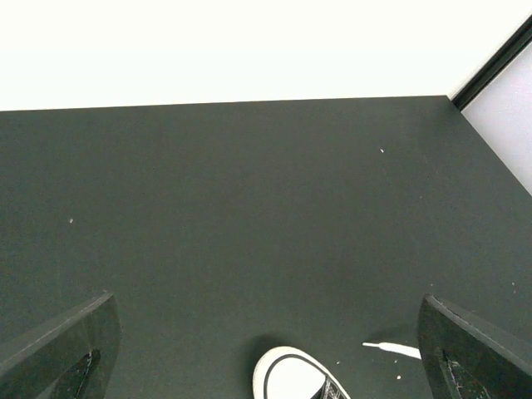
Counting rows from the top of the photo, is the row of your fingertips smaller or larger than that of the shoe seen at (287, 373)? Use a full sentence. The row number is smaller for the fingertips.
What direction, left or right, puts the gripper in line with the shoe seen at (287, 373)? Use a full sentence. Aligning the TCP with the shoe seen at (287, 373) requires a shift to the right.
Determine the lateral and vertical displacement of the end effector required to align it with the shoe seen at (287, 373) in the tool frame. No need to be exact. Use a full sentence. The in-plane displacement from the gripper axis to the shoe seen at (287, 373) amounts to 0.02 m right and 0.22 m down.
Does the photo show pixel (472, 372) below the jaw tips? Yes.
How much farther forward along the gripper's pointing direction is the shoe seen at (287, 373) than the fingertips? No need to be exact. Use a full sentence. The forward offset of the shoe seen at (287, 373) from the gripper's fingertips along the gripper's axis is 0.14 m.
